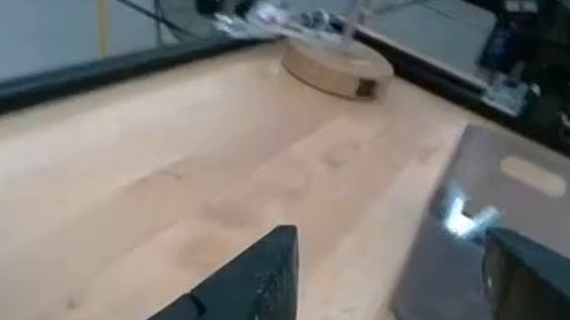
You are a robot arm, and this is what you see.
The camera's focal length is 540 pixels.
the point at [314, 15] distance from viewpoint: 73.4 centimeters
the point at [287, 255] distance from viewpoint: 9.2 centimeters
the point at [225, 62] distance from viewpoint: 62.5 centimeters
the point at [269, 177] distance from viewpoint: 44.5 centimeters
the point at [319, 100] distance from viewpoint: 60.6 centimeters
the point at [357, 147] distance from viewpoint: 53.4 centimeters
